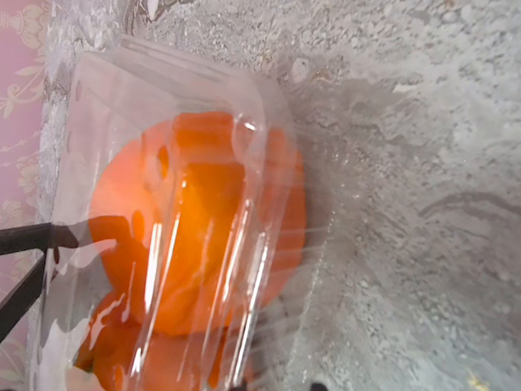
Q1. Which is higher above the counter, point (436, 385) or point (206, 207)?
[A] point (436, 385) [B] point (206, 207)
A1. [B]

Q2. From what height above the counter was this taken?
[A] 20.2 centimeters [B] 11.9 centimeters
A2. [B]

